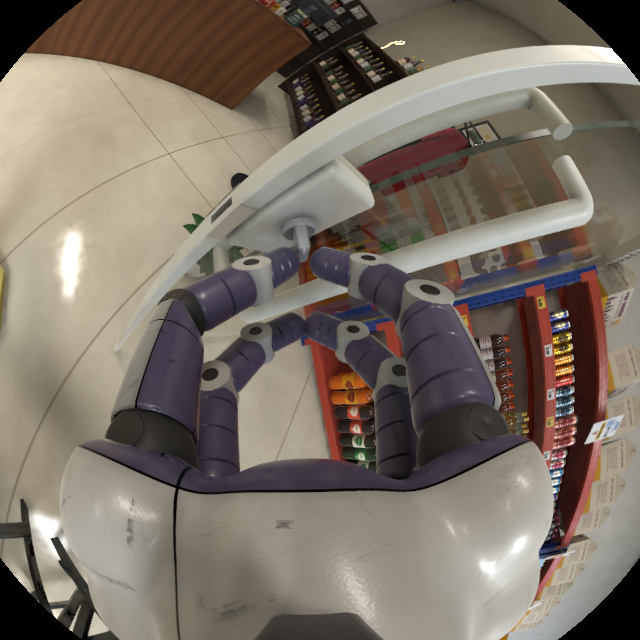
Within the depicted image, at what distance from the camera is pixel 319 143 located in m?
0.109

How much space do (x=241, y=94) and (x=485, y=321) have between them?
289.5 centimetres

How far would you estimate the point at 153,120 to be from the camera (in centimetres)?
96.6

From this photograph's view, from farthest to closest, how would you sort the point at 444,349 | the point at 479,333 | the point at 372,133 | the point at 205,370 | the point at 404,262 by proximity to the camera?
the point at 479,333, the point at 404,262, the point at 205,370, the point at 372,133, the point at 444,349

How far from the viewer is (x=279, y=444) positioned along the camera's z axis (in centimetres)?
139.9

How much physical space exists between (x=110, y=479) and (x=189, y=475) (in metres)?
0.019

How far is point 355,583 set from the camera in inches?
0.69

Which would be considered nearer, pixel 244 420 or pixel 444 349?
pixel 444 349

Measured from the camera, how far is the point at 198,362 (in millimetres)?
86

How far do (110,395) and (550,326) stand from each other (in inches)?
82.38

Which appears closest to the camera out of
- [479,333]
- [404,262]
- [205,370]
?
[205,370]

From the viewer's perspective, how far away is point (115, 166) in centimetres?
79.6

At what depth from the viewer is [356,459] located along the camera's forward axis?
1.560 metres

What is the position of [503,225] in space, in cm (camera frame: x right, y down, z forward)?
(14.6, -7.5, 14.2)

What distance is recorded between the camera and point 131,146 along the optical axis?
0.863m

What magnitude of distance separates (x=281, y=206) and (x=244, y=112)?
2718mm

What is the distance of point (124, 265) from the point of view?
0.865 metres

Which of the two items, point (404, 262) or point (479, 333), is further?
point (479, 333)

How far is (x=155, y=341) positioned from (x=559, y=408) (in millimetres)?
1626

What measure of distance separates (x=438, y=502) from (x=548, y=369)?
4.649ft

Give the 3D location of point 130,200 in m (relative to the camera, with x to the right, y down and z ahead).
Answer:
(-1.018, -0.642, 0.893)

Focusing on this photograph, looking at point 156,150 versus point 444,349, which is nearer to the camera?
point 444,349

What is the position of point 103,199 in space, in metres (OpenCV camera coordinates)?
(-1.109, -0.617, 0.760)
